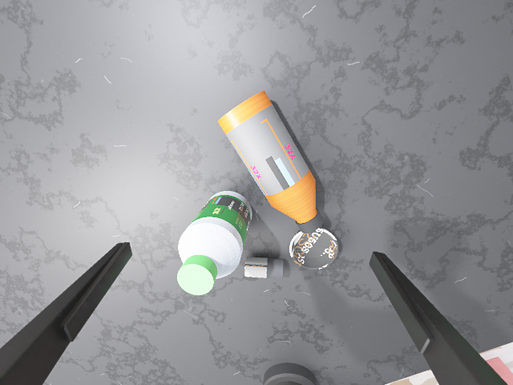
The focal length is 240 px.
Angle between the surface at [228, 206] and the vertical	0 degrees
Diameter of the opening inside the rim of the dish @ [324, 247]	6 cm
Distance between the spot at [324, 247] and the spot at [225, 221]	15 cm
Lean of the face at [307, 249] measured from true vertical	90 degrees
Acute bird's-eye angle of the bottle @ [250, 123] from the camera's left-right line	58 degrees
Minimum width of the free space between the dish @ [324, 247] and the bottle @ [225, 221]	6 cm
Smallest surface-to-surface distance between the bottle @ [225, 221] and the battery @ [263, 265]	3 cm
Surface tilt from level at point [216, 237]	56 degrees
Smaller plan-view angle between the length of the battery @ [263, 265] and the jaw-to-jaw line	2 degrees
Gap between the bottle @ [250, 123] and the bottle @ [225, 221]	3 cm
